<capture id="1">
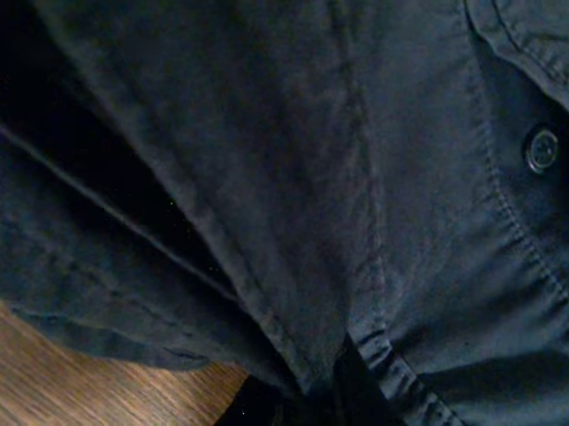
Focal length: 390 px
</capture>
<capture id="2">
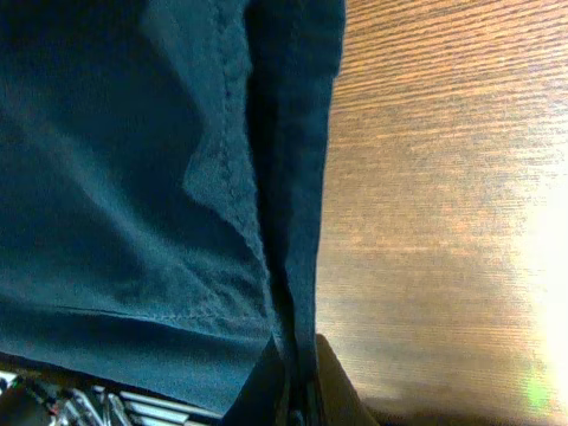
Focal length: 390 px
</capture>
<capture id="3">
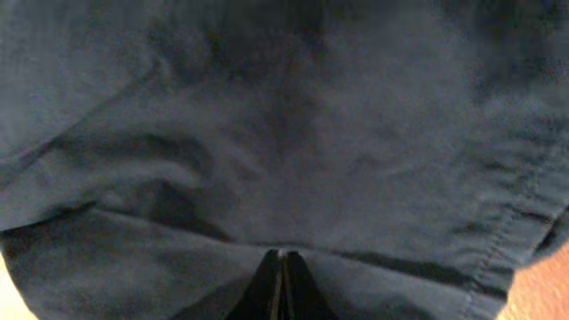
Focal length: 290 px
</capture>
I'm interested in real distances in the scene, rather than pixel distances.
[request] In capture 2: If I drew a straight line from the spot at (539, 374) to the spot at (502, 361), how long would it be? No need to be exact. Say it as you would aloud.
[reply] two centimetres
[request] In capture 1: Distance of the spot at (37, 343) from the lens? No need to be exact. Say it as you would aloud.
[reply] nine centimetres
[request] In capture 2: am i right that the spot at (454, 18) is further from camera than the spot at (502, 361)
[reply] no
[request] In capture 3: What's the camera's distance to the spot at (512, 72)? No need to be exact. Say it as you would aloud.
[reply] eleven centimetres
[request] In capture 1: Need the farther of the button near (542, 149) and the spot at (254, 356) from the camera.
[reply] the button near (542, 149)
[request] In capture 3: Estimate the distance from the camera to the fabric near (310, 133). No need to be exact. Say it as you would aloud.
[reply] fourteen centimetres
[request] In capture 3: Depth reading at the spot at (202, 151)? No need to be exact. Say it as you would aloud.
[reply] fourteen centimetres
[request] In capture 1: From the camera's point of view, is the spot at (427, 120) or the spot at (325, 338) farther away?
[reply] the spot at (427, 120)
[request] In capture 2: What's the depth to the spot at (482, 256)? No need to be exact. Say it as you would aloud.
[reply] eighteen centimetres
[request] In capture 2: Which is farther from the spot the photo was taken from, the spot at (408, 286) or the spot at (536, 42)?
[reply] the spot at (408, 286)
